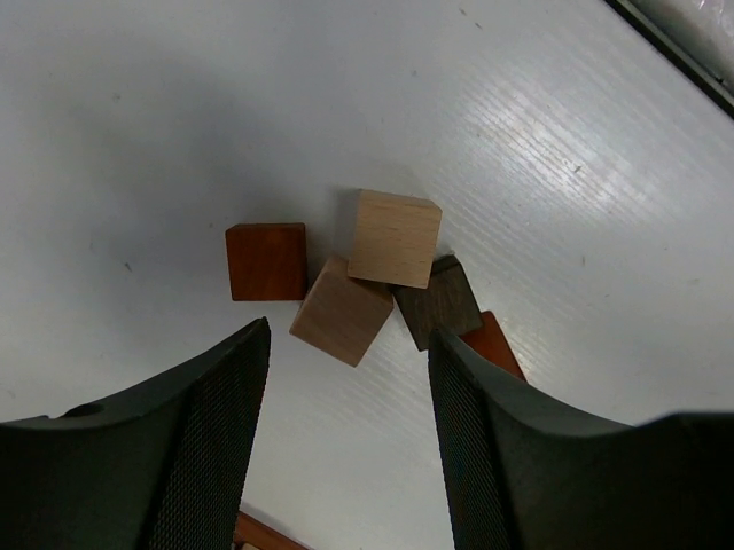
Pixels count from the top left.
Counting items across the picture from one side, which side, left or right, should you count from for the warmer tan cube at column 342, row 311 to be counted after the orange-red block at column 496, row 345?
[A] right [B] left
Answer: A
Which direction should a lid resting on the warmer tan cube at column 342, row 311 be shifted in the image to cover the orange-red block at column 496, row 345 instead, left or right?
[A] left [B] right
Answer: B
